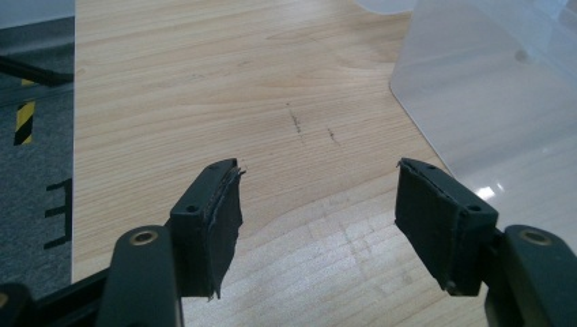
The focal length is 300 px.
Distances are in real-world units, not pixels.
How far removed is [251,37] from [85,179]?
17.4 cm

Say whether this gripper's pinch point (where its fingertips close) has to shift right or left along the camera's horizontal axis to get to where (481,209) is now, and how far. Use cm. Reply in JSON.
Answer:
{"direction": "right", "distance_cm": 3.6}

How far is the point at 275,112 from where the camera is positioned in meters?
0.220

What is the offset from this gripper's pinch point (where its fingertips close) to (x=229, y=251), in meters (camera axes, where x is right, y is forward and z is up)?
(-0.028, -0.025, -0.019)

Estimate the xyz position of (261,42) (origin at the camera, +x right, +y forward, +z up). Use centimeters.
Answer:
(-2.4, 26.1, 10.6)

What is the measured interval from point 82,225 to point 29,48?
1.412m

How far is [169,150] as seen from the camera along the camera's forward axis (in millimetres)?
200

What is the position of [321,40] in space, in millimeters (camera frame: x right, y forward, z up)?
(29, 265, 110)

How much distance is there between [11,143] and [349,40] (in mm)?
1099

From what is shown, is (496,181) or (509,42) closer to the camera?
(509,42)

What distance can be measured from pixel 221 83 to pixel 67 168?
2.819ft

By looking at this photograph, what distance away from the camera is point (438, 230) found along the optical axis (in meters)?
0.079

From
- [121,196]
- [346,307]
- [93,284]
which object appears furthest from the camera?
[121,196]

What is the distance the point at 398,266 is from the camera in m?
0.163

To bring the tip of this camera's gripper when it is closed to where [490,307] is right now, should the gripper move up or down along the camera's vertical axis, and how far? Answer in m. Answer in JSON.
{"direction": "down", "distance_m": 0.026}

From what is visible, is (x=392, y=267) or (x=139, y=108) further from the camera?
(x=139, y=108)

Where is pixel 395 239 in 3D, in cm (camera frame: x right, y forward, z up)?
(6.2, 17.2, -4.4)

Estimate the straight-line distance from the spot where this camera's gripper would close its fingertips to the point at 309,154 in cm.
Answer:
8.9

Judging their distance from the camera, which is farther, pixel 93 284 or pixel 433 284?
pixel 433 284

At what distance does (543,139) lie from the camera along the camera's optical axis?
138 mm

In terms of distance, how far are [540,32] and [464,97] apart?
53 millimetres

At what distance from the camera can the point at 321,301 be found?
154mm

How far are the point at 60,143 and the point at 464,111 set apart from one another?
3.542 ft

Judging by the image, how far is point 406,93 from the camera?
0.218m

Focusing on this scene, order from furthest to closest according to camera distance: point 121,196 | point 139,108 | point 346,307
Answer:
point 139,108
point 121,196
point 346,307

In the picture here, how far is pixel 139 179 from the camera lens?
188 millimetres

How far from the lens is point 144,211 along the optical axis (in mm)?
177
